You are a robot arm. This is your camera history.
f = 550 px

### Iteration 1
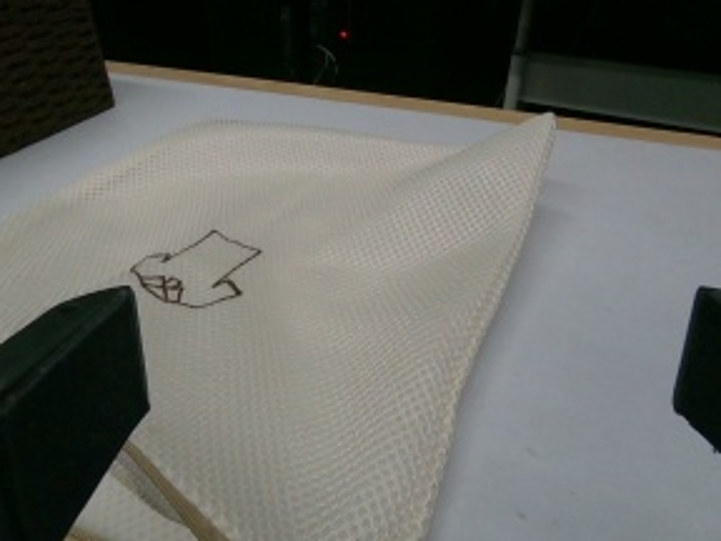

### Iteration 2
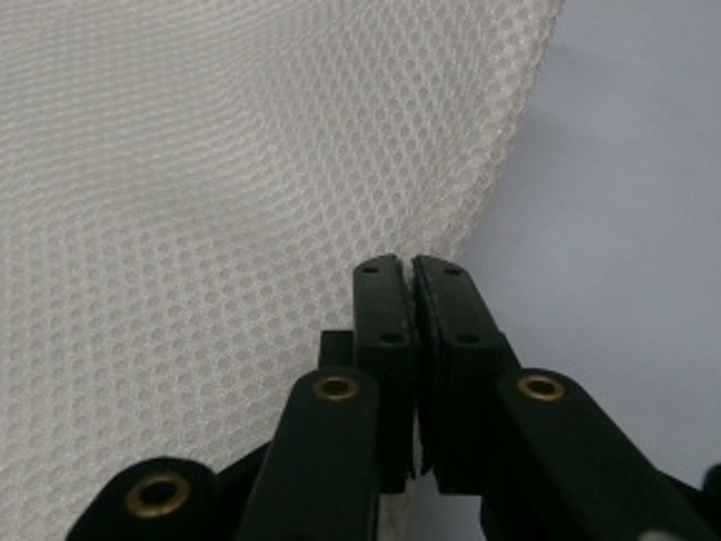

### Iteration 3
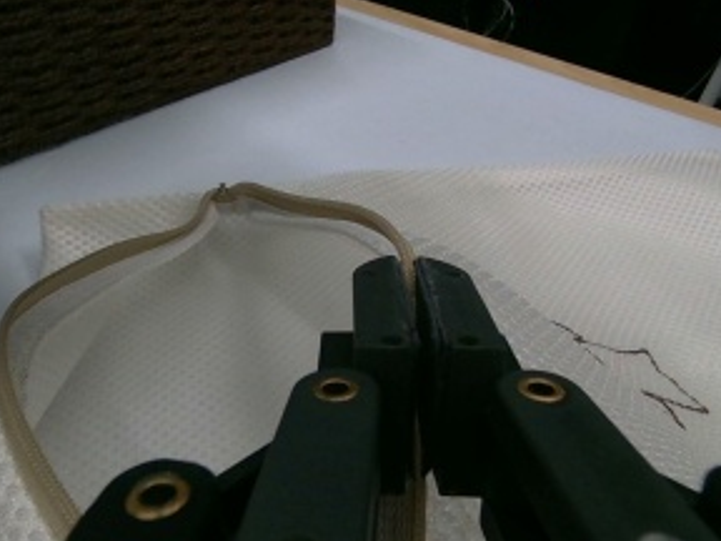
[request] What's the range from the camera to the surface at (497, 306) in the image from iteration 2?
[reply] 0.132 m.
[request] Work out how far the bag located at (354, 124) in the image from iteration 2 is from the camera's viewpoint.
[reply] 0.112 m.
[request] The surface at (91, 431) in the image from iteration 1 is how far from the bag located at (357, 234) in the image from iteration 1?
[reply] 0.238 m.
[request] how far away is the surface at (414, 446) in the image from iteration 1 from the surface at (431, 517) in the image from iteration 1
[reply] 0.024 m.
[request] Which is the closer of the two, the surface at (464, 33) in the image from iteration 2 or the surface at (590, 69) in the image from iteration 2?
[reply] The surface at (464, 33) in the image from iteration 2.
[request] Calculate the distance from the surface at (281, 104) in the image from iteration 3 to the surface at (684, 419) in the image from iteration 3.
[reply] 0.292 m.
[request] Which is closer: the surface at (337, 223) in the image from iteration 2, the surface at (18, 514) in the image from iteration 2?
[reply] The surface at (18, 514) in the image from iteration 2.
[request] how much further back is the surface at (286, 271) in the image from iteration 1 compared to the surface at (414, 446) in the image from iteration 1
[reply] 0.097 m.
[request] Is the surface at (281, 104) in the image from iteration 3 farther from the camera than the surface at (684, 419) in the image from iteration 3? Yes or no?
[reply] Yes.
